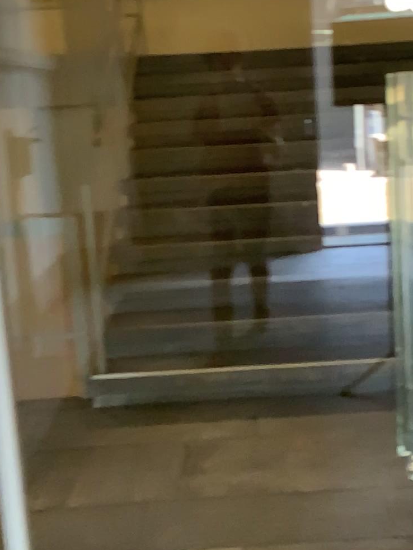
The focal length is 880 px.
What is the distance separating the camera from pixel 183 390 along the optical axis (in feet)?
14.3

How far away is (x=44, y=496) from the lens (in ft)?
11.4

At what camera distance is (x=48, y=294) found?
14.8ft

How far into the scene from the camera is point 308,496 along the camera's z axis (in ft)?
10.9

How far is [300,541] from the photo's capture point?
2.95m

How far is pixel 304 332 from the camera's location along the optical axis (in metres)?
4.64

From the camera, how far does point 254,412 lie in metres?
4.22

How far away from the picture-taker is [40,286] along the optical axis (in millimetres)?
4499
